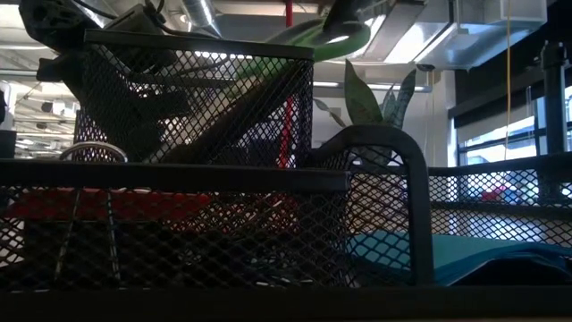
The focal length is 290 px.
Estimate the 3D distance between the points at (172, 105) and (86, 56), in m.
0.10
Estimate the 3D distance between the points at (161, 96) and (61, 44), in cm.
12.6
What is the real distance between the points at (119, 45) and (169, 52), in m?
0.05
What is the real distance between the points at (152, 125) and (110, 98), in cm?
8.6
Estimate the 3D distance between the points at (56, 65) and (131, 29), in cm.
9.6
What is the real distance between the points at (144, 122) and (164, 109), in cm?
7.2
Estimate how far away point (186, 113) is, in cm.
38.7
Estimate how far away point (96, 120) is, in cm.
35.4
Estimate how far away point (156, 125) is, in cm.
31.0
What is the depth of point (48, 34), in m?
0.34
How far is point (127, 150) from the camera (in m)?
0.30
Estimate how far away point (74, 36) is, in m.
0.35
